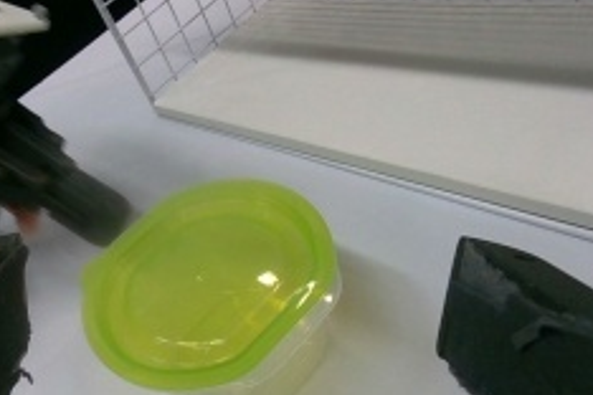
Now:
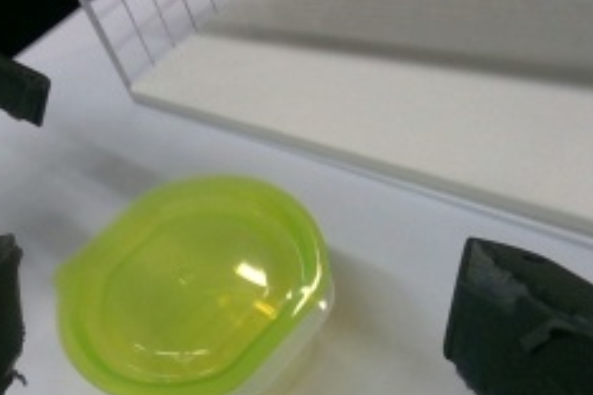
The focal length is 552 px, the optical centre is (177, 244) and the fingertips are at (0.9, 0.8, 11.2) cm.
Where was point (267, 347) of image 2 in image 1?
[275, 336]
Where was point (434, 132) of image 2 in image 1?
[444, 136]
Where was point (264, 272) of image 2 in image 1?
[275, 268]
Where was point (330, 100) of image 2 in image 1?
[344, 107]
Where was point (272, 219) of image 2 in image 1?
[284, 220]
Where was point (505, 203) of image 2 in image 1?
[513, 202]
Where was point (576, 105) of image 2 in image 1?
[585, 105]
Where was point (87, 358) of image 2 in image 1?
[109, 348]
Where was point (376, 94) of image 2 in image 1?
[388, 101]
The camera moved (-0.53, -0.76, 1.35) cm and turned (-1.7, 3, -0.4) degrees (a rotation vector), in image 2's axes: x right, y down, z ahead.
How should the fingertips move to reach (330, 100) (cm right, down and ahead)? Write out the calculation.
Match in image 1: (344, 107)
Lens distortion: small
Corrected for the turn = (344, 107) rotated by (1.7, -3, 0.4) degrees = (315, 93)
Disparity in x = 315 - 330 = -15 px
Pixels from centre = 315 - 177 = 138 px
Depth = (focal length * move right - pixels from centre * move ahead) / disparity = (552 * (-0.53) - 138 * 1.35) / (-15) = (-292.56 - 186.3) / (-15) = -478.86 / (-15) = 31.9 cm
Right of the camera = (x - centre x) * depth / focal length = (330 - 177) * 31.9 / 552 = 8.8 cm
Down from the camera = (y - centre y) * depth / focal length = (100 - 244) * 31.9 / 552 = -8.3 cm
Offset = (right, down, depth) - fingertips = (8.8, -8.3, 31.9) - (0.9, 0.8, 11.2) = (7.9, -9.1, 20.7) cm
Would closing now pinch that exact spot? no
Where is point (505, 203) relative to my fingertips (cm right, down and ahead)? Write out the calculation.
Match in image 1: (513, 202)
Lens distortion: small
Corrected for the turn = (513, 202) rotated by (1.7, -3, 0.4) degrees = (476, 189)
Disparity in x = 476 - 505 = -29 px
Pixels from centre = 476 - 177 = 299 px
Depth = (focal length * move right - pixels from centre * move ahead) / disparity = (552 * (-0.53) - 299 * 1.35) / (-29) = (-292.56 - 403.65) / (-29) = -696.21 / (-29) = 24.0 cm
Right of the camera = (x - centre x) * depth / focal length = (505 - 177) * 24.0 / 552 = 14.3 cm
Down from the camera = (y - centre y) * depth / focal length = (203 - 244) * 24.0 / 552 = -1.8 cm
Offset = (right, down, depth) - fingertips = (14.3, -1.8, 24.0) - (0.9, 0.8, 11.2) = (13.4, -2.6, 12.8) cm
Would closing now pinch that exact spot? no
